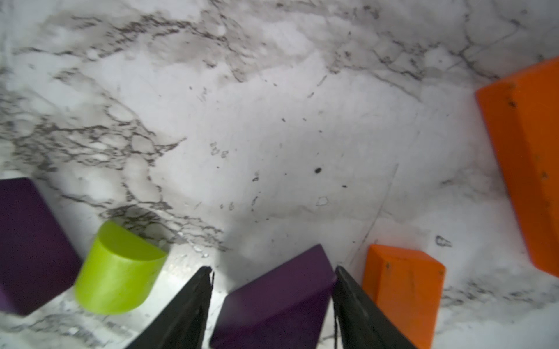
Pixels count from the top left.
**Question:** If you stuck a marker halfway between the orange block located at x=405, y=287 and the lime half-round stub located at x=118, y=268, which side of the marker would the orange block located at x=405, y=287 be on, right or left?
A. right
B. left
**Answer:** A

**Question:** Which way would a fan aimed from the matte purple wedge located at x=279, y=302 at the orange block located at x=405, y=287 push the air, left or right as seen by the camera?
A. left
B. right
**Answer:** B

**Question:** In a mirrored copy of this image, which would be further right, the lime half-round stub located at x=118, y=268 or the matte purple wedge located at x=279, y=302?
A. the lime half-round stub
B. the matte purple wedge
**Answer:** A

